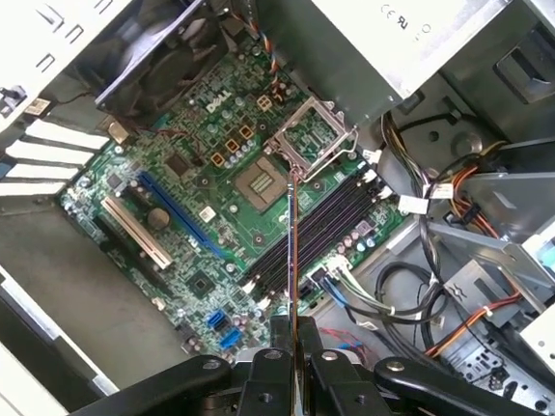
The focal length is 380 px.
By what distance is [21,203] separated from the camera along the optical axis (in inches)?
12.35

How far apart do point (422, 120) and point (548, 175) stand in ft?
0.474

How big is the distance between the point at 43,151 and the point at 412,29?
269 mm

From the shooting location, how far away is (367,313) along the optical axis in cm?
33.2

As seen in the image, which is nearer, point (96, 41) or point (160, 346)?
point (96, 41)

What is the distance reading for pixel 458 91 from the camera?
356 millimetres

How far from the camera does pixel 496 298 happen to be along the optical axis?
319 mm

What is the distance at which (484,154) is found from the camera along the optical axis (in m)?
0.331

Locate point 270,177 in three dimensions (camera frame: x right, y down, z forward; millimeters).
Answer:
(-6, -29, 357)

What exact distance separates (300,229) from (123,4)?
8.94 inches

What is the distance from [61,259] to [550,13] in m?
0.371

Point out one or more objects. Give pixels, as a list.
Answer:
- ram (292, 254)

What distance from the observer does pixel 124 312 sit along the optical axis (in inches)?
12.81

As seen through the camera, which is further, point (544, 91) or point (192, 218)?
point (192, 218)

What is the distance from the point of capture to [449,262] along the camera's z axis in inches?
14.49

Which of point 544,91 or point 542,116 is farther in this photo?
point 542,116

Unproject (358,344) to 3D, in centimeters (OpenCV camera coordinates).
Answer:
(7.9, 13.3, 37.2)

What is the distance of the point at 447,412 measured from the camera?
0.090 m
